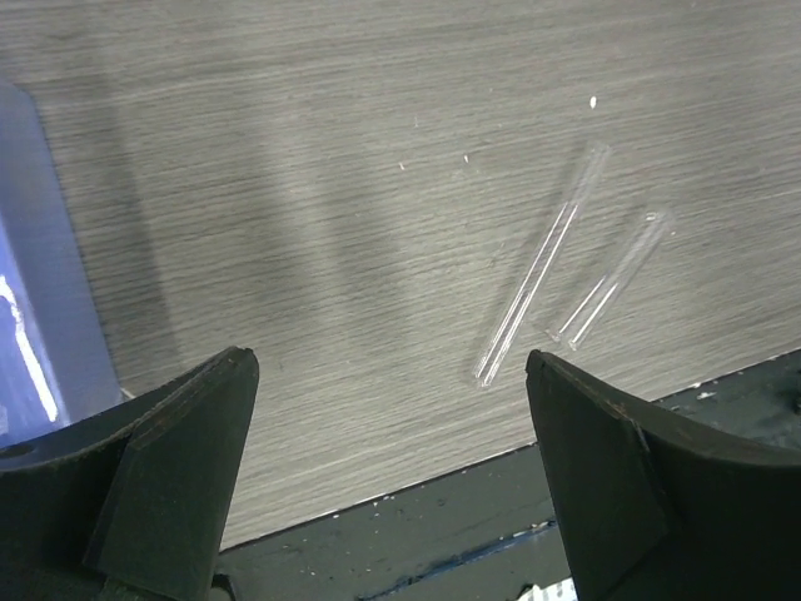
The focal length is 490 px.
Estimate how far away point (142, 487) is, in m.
0.083
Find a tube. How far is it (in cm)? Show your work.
Location: (591, 168)
Edge pixels: (478, 386), (603, 144)
Apparent size = √((603 - 478)² + (386 - 144)²) = 272 px
Real size ≈ 15.3 cm
Depth = focal length × real size / apparent size = 490 × 15.3 / 272 = 27.6 cm
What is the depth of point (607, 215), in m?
0.282
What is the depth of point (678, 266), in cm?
30.4
